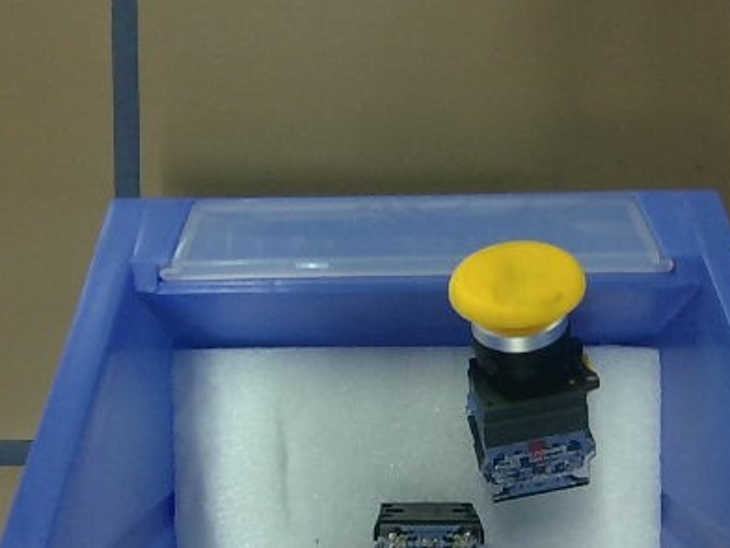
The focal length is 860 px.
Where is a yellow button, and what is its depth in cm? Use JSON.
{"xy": [513, 287], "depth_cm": 24.4}
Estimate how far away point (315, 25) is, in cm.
33.0
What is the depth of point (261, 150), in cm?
33.2
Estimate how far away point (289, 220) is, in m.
0.280
